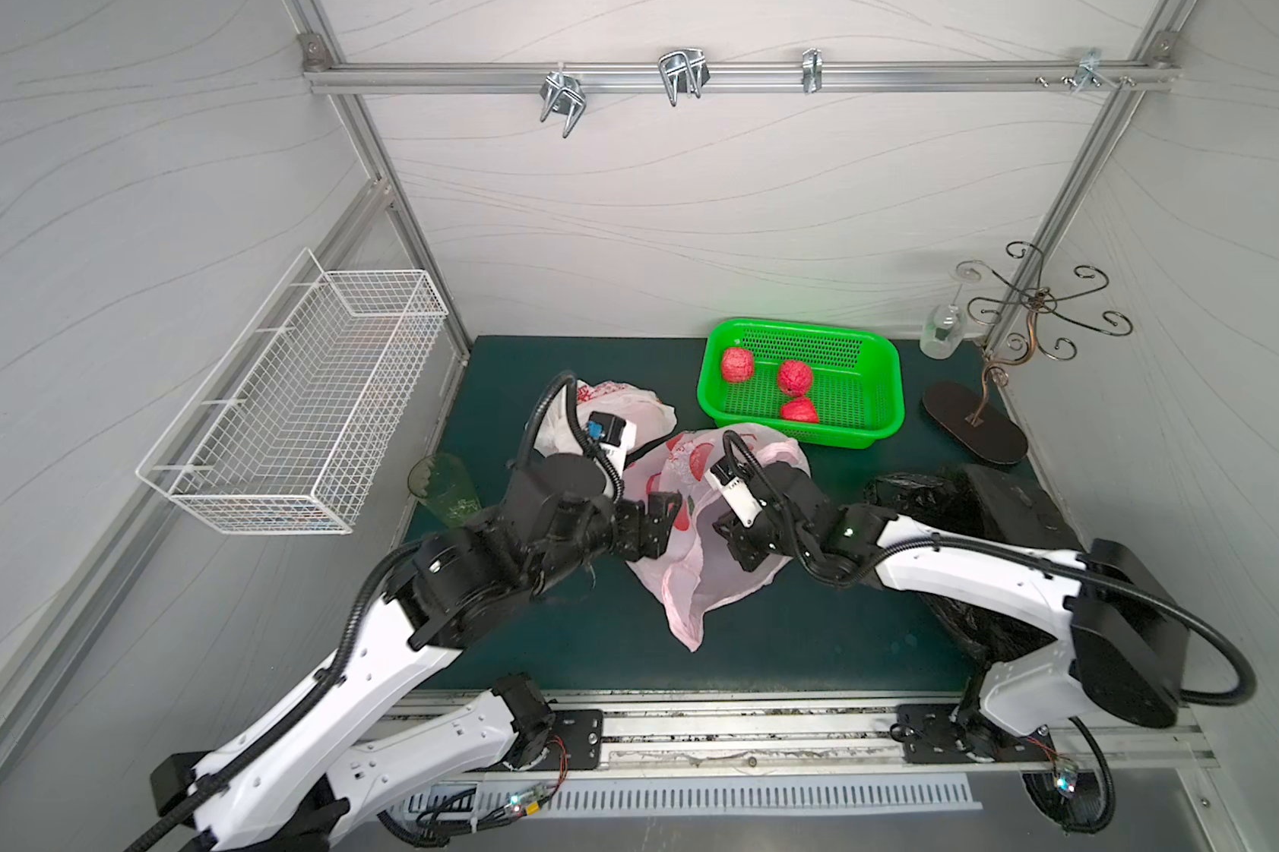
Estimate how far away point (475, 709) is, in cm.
61.4
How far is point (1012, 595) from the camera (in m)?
0.475
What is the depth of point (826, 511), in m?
0.637
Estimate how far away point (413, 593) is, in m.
0.434
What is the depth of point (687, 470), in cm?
85.4
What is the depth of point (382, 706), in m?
0.415
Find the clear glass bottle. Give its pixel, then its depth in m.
(943, 332), 0.978 m
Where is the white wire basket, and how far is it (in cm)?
(343, 354), 77.9 cm
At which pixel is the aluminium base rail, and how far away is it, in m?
(689, 725), 0.767 m
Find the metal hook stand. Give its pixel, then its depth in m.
(1041, 304), 0.858 m
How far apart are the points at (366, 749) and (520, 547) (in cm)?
27.0
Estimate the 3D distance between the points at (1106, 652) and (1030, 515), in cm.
47.5
